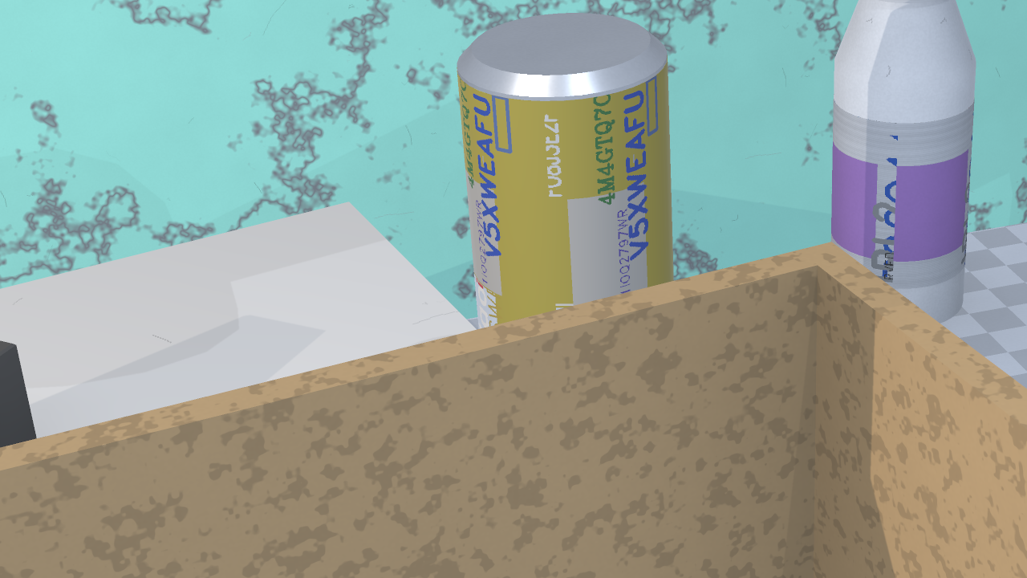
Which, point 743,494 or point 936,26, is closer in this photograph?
point 743,494

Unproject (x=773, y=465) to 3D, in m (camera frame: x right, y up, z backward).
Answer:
(0.039, -0.027, -0.276)

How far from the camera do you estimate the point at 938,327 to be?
245 mm

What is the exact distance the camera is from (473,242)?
1.560 feet

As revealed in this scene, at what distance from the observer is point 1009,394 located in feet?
0.751

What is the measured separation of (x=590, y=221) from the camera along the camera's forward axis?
452mm

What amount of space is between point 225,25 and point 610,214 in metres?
0.345

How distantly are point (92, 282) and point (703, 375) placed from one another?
432mm

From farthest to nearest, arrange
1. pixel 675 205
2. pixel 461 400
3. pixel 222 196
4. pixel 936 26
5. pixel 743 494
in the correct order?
pixel 675 205 → pixel 222 196 → pixel 936 26 → pixel 743 494 → pixel 461 400

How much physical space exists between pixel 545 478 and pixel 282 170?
1.780ft

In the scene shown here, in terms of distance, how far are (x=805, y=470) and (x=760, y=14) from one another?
1.819 ft

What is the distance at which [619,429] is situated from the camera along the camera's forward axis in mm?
262

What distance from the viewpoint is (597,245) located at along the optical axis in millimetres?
455

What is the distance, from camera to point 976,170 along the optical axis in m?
0.872

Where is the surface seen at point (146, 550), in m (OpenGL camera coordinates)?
(-0.049, -0.035, -0.241)

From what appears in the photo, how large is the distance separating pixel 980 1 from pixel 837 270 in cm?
60.8

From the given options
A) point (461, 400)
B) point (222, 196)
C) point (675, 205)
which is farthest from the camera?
point (675, 205)

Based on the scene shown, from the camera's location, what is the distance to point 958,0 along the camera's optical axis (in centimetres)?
82.9

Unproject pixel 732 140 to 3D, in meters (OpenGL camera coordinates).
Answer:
(0.100, 0.068, -0.833)

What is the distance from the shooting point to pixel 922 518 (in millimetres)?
251

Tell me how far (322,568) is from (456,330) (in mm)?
356

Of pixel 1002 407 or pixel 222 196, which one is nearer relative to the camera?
pixel 1002 407

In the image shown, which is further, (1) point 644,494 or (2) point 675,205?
(2) point 675,205
